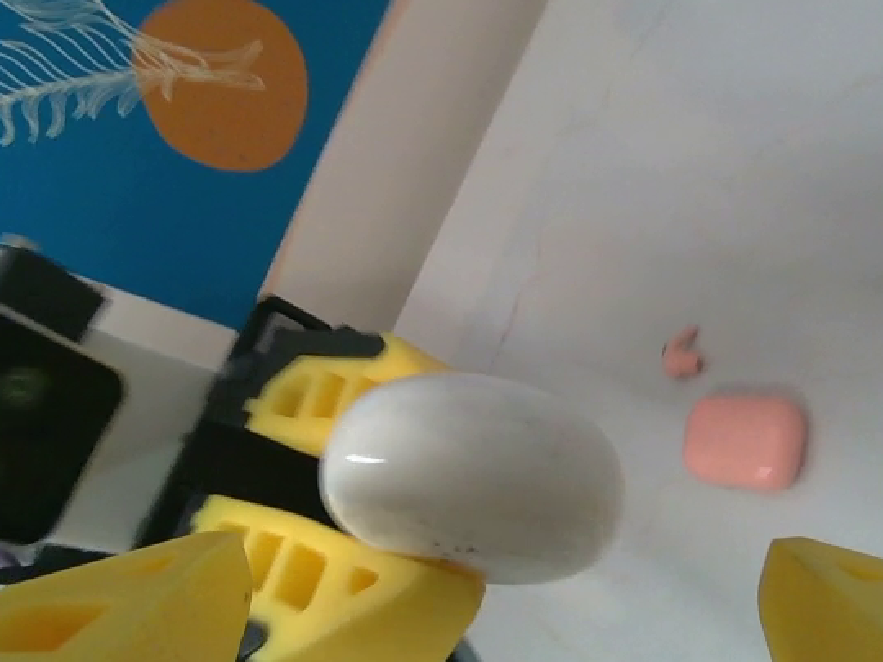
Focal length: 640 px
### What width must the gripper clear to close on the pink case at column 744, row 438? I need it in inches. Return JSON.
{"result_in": 2.2}

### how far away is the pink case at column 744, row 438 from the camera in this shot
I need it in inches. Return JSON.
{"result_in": 11.9}

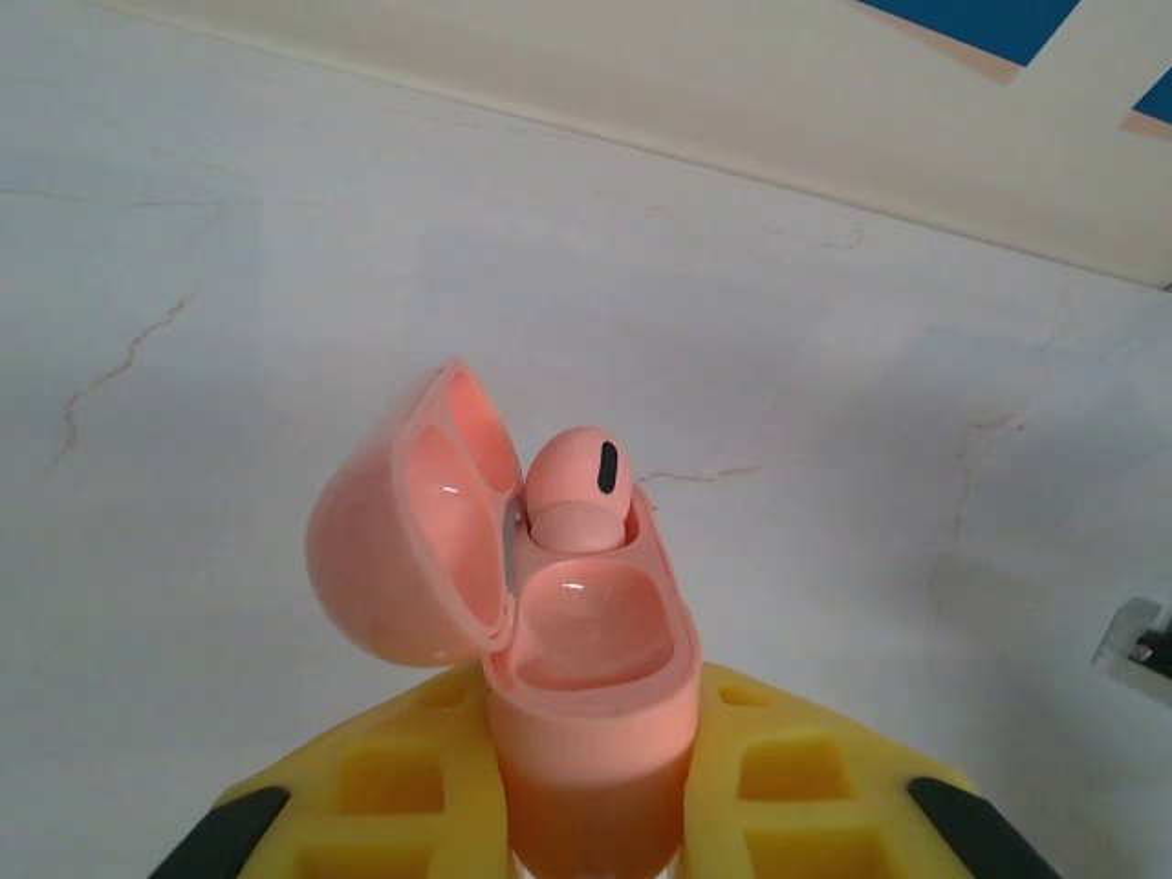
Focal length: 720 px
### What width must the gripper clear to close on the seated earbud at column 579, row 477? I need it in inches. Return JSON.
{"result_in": 0.5}

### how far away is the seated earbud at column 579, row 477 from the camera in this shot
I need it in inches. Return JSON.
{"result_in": 3.5}

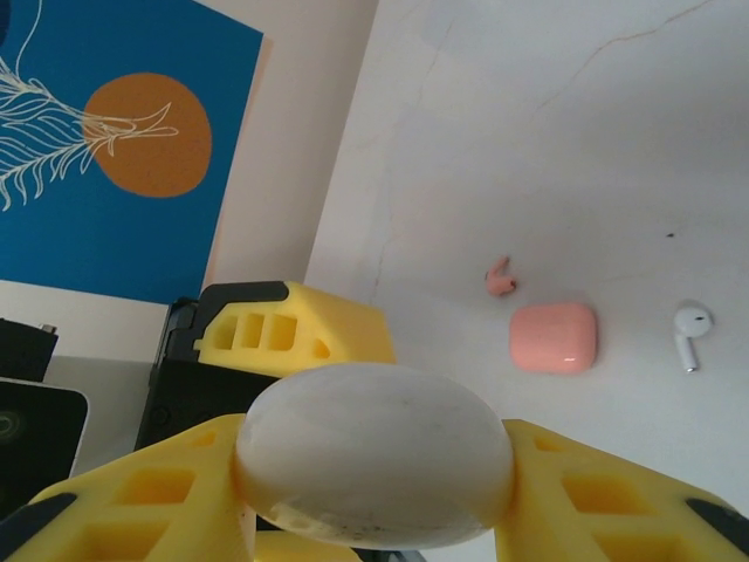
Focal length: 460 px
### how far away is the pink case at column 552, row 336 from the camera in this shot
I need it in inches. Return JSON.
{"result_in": 11.2}

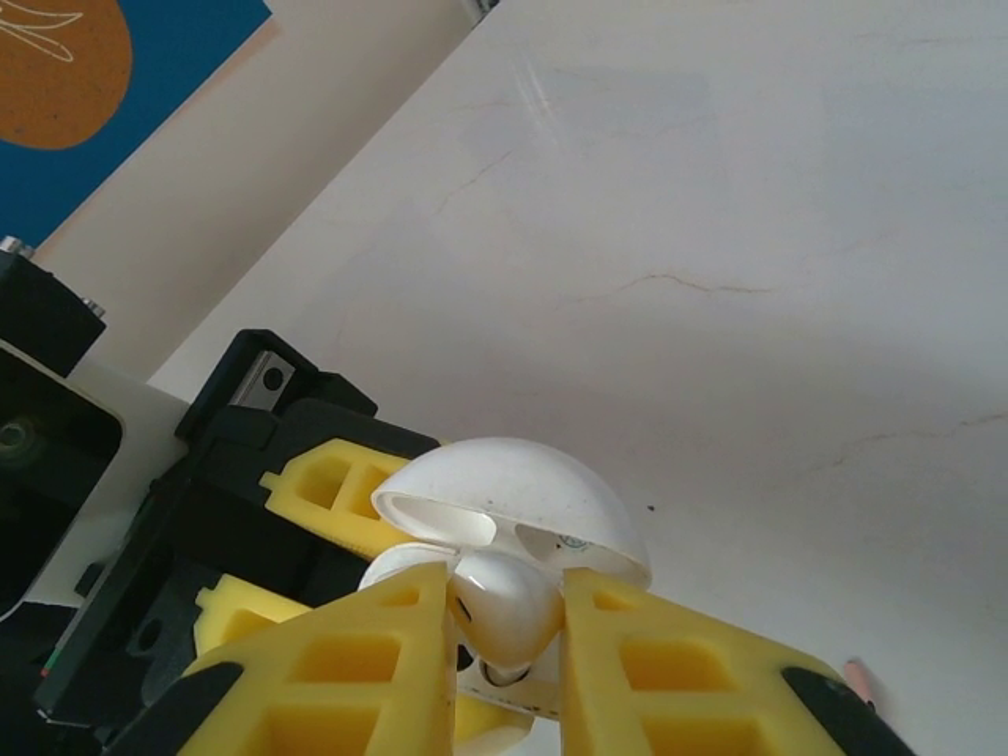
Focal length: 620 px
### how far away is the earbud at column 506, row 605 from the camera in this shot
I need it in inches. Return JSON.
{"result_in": 3.3}

